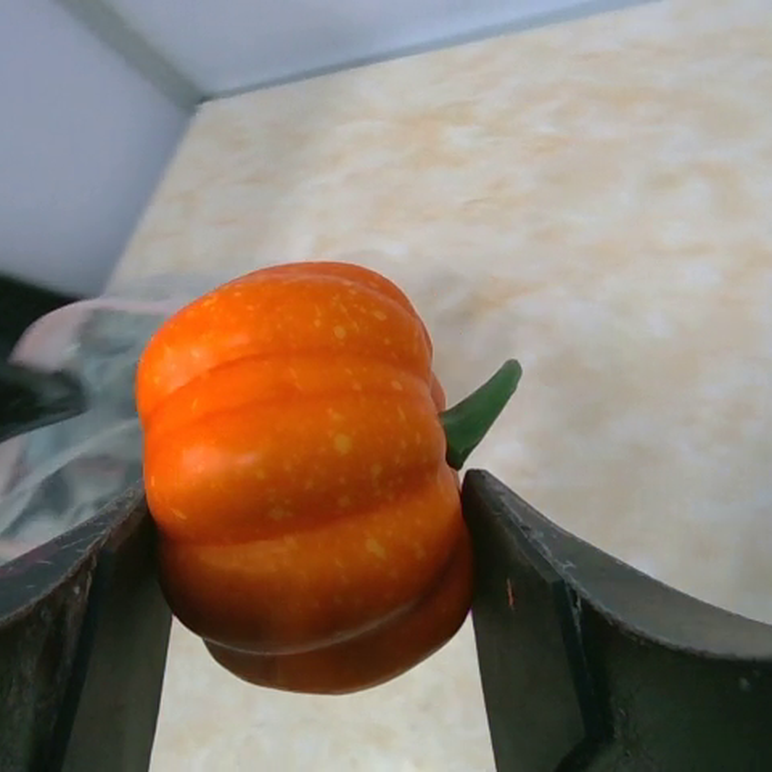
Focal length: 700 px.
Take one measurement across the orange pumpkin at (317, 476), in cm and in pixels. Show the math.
True size: about 5.4 cm
Opposite edges: (145, 440), (458, 507)
Size in the image = sqrt((458 - 145)^2 + (507 - 440)^2) = 320 px
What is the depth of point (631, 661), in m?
0.067
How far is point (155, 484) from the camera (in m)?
0.111
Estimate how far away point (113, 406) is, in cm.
27.9
